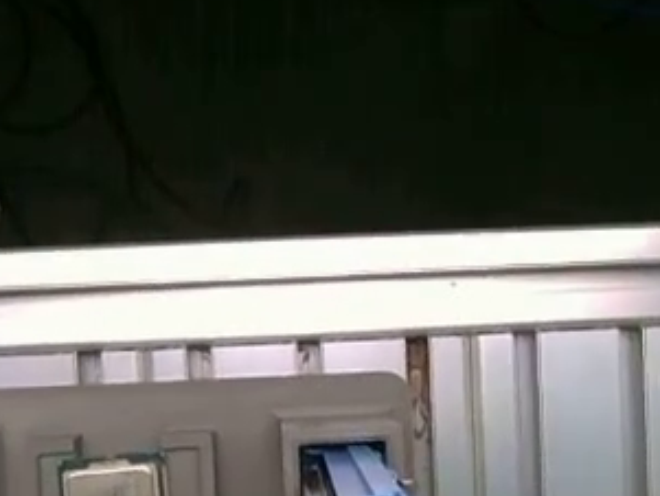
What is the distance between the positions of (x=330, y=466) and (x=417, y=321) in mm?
92

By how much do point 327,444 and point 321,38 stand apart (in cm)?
96.7

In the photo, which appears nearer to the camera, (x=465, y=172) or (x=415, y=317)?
(x=415, y=317)

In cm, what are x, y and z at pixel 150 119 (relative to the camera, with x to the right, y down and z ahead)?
(-23.7, -16.7, 115.9)

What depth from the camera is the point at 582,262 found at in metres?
0.323

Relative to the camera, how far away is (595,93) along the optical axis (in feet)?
3.931

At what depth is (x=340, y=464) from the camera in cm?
24.1

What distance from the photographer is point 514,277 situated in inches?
12.69

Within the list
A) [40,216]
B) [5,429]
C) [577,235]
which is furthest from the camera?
[40,216]

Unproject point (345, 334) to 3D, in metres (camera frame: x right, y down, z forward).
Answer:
(0.006, 0.032, 0.317)

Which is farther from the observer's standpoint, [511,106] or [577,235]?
[511,106]

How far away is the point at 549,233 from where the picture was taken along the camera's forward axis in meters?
0.323

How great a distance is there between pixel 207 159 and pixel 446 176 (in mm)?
318

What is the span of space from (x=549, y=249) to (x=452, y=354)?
0.053 m

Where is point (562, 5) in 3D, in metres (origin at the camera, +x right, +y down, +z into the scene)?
(0.313, -0.324, 1.204)

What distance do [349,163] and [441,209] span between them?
137 millimetres

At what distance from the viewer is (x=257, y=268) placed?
0.316 m

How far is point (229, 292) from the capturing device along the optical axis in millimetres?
316

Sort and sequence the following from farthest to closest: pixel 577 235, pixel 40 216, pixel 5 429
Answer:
pixel 40 216
pixel 577 235
pixel 5 429

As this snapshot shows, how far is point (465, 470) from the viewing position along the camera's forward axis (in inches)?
12.37

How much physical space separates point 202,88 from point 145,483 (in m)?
0.930

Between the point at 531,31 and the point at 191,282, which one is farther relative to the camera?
the point at 531,31

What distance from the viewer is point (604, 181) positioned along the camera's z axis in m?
1.189
